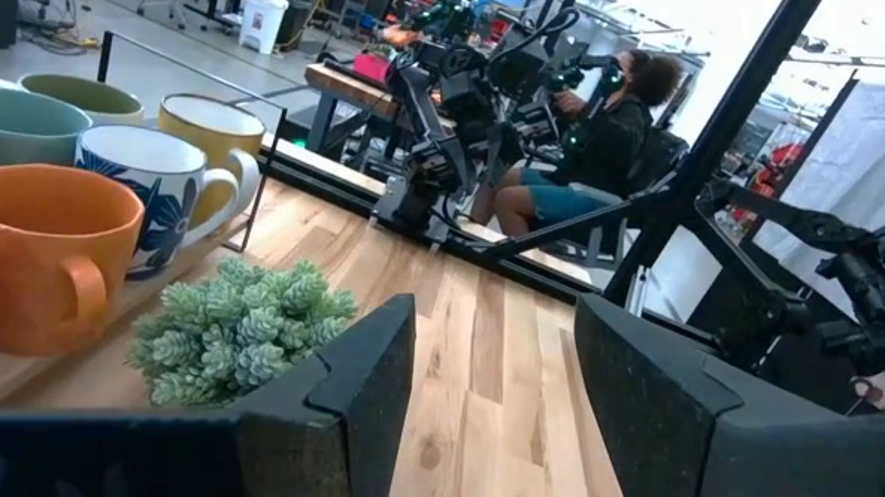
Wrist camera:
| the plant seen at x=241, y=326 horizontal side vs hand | Left |
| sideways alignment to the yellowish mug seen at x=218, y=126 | Left by 23.2 cm |
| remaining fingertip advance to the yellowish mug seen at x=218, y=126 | 35.3 cm |
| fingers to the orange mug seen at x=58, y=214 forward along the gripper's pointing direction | 21.6 cm |
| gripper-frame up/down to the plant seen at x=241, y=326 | Down by 9.3 cm |
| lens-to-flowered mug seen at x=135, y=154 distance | 35.8 cm |
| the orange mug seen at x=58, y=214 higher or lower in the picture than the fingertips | Higher |
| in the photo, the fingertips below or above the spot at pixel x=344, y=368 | Above |
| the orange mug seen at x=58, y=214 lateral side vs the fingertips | Left |
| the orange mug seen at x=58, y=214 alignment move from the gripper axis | Left by 28.6 cm, down by 4.5 cm |
